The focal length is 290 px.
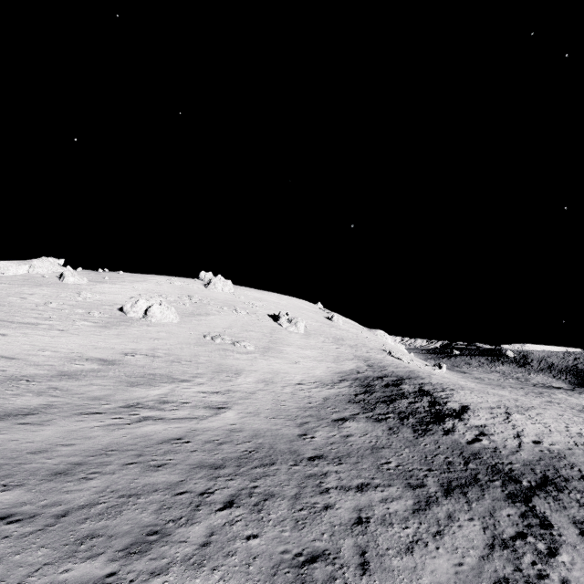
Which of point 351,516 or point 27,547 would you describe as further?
point 351,516

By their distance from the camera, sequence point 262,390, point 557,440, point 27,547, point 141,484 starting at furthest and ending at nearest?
point 262,390 > point 557,440 > point 141,484 > point 27,547

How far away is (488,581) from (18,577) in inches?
421

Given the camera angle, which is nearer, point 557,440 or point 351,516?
point 351,516

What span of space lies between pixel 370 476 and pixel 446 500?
2804mm

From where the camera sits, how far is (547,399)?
47562 millimetres

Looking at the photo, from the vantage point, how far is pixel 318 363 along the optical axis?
3919cm

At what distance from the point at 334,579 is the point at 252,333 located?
39.6 metres

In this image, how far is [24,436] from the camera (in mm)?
12336

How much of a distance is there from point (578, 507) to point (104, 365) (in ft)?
94.2

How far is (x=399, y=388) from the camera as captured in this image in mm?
29469

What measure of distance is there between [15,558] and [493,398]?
33.2 metres

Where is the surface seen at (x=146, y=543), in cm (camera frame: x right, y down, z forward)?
(-369, 637, 740)

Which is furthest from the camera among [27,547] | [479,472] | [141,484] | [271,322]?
[271,322]

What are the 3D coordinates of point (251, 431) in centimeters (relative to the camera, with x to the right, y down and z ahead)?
(-224, 767, 1609)

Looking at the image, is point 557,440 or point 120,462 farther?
point 557,440

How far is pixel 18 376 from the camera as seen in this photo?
18.7 m

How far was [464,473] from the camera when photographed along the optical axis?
13.0 metres

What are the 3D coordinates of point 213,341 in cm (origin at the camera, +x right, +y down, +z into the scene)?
(-1010, 637, 3738)

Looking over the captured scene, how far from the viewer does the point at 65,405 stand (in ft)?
53.5

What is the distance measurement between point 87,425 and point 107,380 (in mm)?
7354

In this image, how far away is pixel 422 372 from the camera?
133ft

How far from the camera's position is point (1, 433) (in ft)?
40.3
